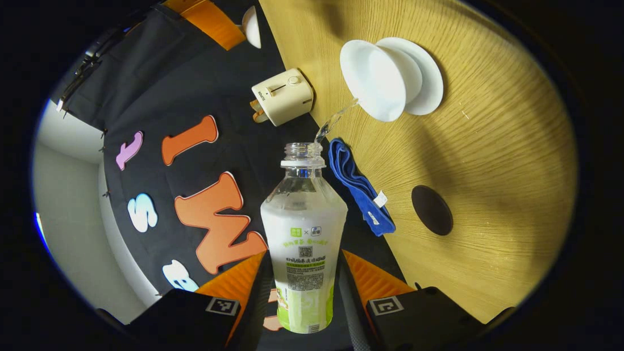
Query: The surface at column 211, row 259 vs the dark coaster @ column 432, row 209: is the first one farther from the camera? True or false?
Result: True
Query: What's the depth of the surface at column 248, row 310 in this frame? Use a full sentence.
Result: Seen from the camera, the surface at column 248, row 310 lies at a depth of 6 centimeters.
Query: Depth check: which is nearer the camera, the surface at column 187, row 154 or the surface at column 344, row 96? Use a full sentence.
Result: Between the surface at column 187, row 154 and the surface at column 344, row 96, the one that comes first in depth is the surface at column 344, row 96.
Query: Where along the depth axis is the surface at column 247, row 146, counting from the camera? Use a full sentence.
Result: The surface at column 247, row 146 appears at a camera distance of 63 centimeters.
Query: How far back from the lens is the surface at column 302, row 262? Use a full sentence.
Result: The surface at column 302, row 262 appears at a camera distance of 10 centimeters.
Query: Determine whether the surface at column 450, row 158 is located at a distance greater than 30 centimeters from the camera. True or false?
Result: False
